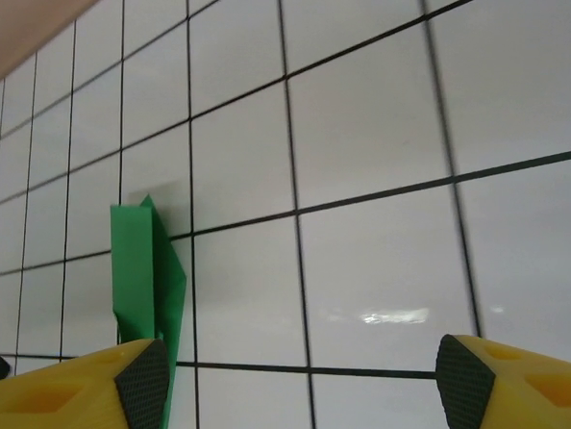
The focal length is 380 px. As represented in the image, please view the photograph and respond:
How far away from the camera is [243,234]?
27.8 centimetres

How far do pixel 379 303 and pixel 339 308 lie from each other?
25mm

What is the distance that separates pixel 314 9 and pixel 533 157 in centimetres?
17.7

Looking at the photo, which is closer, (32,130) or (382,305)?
(382,305)

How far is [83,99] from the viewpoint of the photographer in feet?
1.439

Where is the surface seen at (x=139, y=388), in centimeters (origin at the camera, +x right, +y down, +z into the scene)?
(-3.1, 3.7, 8.0)

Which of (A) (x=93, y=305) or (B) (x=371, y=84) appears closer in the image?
(B) (x=371, y=84)

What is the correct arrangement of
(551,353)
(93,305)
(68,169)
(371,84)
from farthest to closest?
(68,169)
(93,305)
(371,84)
(551,353)

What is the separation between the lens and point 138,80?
380 mm

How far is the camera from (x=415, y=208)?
210mm

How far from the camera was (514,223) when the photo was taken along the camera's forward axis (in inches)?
7.16

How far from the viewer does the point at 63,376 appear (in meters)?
0.072

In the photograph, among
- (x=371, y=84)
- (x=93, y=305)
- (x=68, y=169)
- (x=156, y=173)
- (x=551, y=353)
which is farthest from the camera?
(x=68, y=169)

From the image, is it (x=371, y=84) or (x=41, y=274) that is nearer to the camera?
(x=371, y=84)

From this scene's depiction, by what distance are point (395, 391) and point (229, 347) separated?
0.397 feet

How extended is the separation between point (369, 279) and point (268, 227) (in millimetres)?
81

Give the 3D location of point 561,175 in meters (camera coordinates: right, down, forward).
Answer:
(0.130, -0.018, 0.174)

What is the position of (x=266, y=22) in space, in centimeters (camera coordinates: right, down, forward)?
(-1.4, -14.8, 29.3)

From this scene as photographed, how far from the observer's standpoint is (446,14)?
0.705 ft

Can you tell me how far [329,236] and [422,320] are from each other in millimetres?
74

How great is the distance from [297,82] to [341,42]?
39 millimetres

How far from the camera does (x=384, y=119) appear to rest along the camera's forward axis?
227mm

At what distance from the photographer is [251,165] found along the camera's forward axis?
0.282 metres
